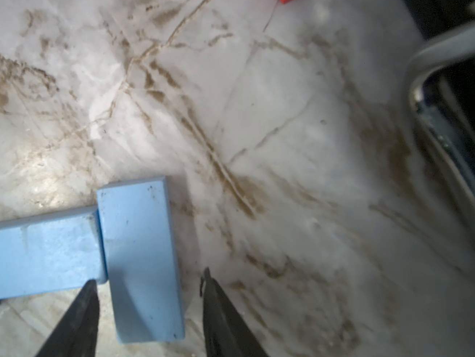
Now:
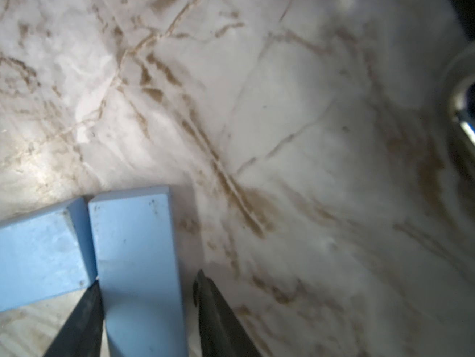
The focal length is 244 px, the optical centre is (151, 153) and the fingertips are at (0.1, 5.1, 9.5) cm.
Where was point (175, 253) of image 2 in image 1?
[171, 232]
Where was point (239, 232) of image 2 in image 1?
[233, 215]
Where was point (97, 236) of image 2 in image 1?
[104, 218]
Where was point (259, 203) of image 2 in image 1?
[249, 189]
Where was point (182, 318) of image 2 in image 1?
[177, 289]
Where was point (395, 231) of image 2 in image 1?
[370, 211]
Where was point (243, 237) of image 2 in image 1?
[236, 219]
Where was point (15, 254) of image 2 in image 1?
[43, 247]
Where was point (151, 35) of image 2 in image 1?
[153, 45]
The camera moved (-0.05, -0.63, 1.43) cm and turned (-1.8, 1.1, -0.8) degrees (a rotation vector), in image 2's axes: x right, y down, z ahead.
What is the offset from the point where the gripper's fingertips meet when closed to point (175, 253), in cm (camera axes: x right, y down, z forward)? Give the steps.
Same point in image 1: (171, 232)
Lens distortion: small
With the camera's turn undone = (171, 232) rotated by (1.8, -1.1, 0.8) degrees = (165, 224)
Shift in y = 224 - 253 = -29 px
Pixels from centre = 224 - 153 = 71 px
Depth = (focal length · move down - pixels from centre · move ahead) / shift = (244 · (-0.63) - 71 · 1.43) / (-29) = (-153.72 - 101.53) / (-29) = -255.25 / (-29) = 8.8 cm
Right of the camera ≈ 0.9 cm
Down from the camera ≈ 3.4 cm
From the fingertips = (right, down, depth) - fingertips = (0.9, 3.4, 8.8) - (0.1, 5.1, 9.5) = (0.8, -1.7, -0.7) cm
If I closed now, would that point be between the fingertips? no
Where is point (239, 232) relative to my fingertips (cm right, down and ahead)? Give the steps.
Same point in image 1: (233, 215)
Lens distortion: small
With the camera's turn undone = (233, 215) rotated by (1.8, -1.1, 0.8) degrees = (226, 208)
Shift in y = 208 - 232 = -24 px
Pixels from centre = 208 - 153 = 55 px
Depth = (focal length · move down - pixels from centre · move ahead) / shift = (244 · (-0.63) - 55 · 1.43) / (-24) = (-153.72 - 78.65) / (-24) = -232.37 / (-24) = 9.7 cm
Right of the camera ≈ 3.5 cm
Down from the camera ≈ 2.9 cm
From the fingertips = (right, down, depth) - fingertips = (3.5, 2.9, 9.7) - (0.1, 5.1, 9.5) = (3.4, -2.2, 0.2) cm
If I closed now, would that point be between the fingertips? no
